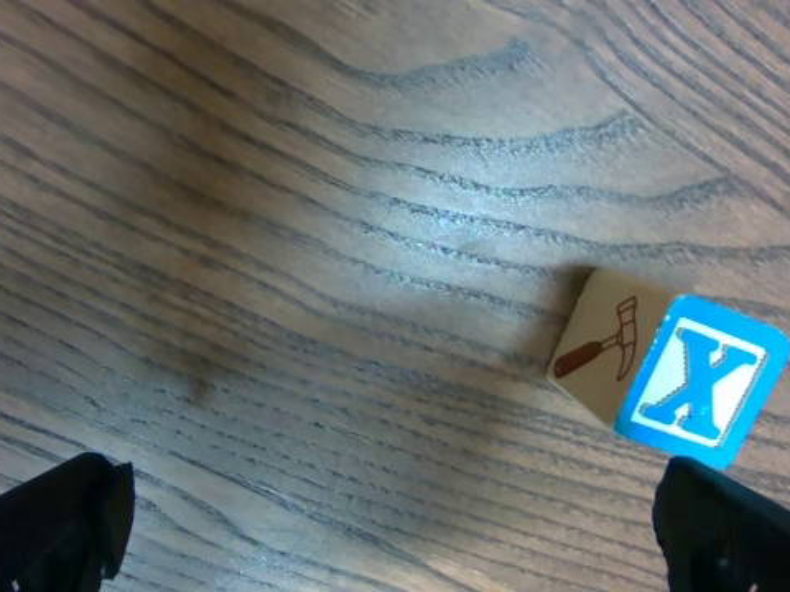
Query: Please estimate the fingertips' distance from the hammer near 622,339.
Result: 0.060 metres
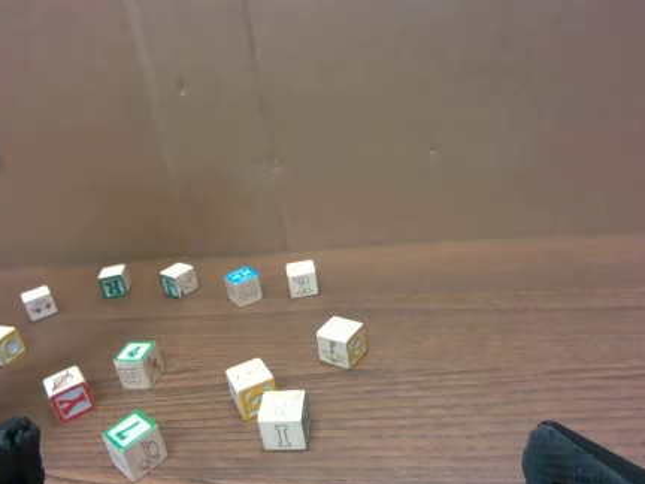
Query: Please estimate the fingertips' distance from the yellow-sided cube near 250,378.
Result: 0.282 metres
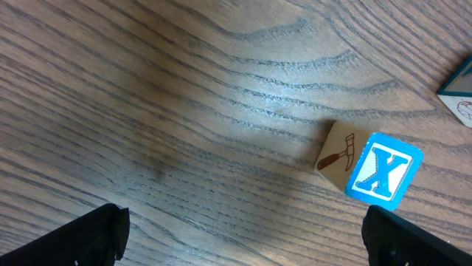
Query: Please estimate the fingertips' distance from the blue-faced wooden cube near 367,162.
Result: 0.063 metres
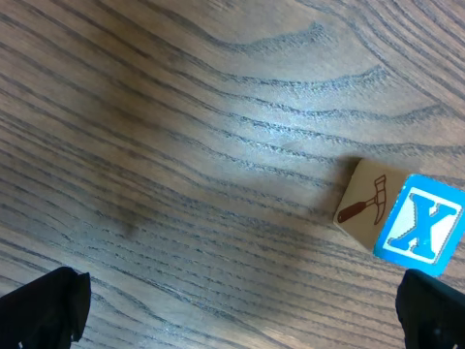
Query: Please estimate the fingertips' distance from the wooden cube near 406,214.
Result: 0.064 metres
